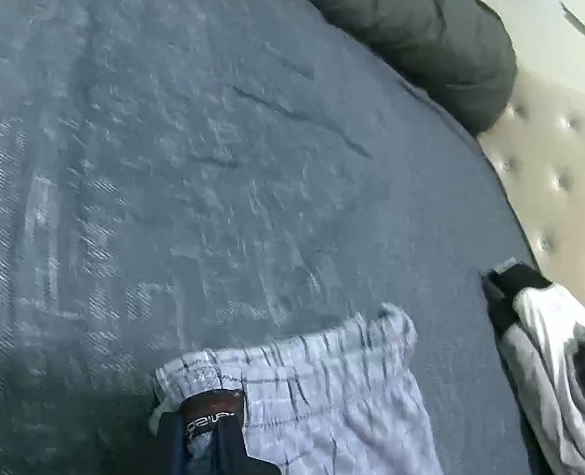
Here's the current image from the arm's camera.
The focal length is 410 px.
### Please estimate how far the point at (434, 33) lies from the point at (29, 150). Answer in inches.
28 in

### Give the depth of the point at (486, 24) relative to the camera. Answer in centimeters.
Depth: 70 cm.

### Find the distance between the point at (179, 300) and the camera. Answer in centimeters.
Close to 16 cm.

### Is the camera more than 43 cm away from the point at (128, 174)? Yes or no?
no

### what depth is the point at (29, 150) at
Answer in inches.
Approximately 6 in.

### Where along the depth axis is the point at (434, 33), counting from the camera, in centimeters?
Around 65 cm.

